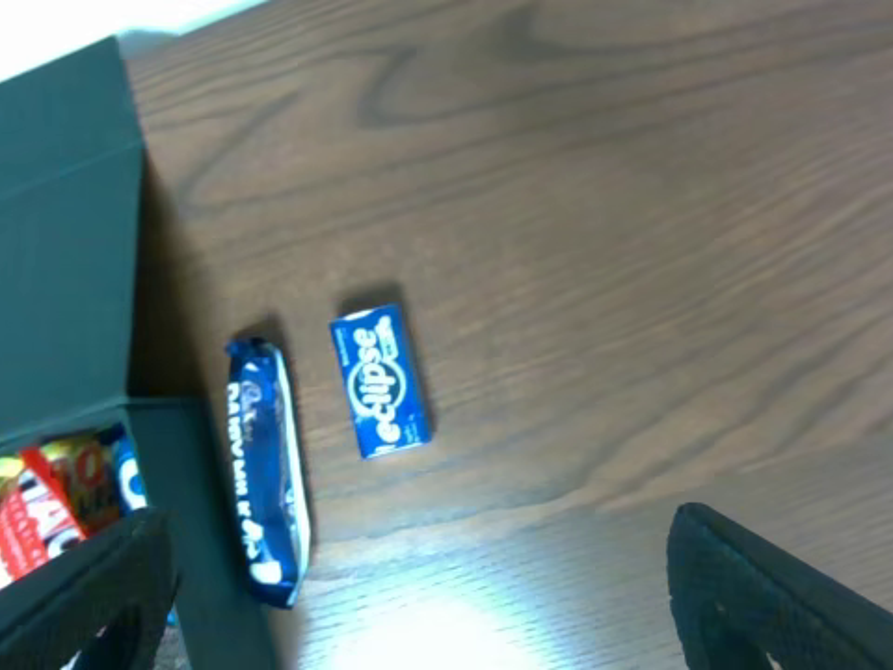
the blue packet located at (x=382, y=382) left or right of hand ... left
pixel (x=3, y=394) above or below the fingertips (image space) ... above
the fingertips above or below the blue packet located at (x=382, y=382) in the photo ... below
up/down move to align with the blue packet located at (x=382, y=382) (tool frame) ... 8.8 centimeters down
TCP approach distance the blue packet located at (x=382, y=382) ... 21.3 centimeters
